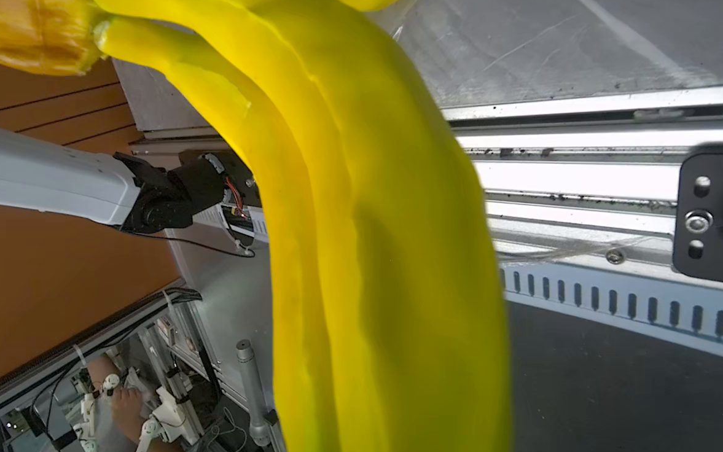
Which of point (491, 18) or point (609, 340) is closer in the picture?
point (491, 18)

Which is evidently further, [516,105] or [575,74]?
[516,105]

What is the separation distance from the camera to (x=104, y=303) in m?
0.747

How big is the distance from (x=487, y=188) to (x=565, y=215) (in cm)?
5.8

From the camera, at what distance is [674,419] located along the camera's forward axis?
293mm

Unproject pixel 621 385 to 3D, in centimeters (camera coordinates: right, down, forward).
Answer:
(19.0, 10.9, 31.0)

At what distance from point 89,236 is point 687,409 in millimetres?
832

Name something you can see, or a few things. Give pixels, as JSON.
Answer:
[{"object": "banana", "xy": [376, 248]}]

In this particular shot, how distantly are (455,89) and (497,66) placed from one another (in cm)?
3.5

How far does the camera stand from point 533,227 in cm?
30.7

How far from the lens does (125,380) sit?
1.208 metres

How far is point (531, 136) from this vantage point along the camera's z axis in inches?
11.11

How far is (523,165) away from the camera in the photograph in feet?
0.962

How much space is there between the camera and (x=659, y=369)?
28.7cm

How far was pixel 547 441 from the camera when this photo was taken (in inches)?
14.91

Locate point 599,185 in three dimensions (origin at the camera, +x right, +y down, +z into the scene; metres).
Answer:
(0.150, -0.024, 0.267)

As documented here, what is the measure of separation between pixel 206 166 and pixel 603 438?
0.508 meters

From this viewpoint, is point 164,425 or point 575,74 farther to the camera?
point 164,425
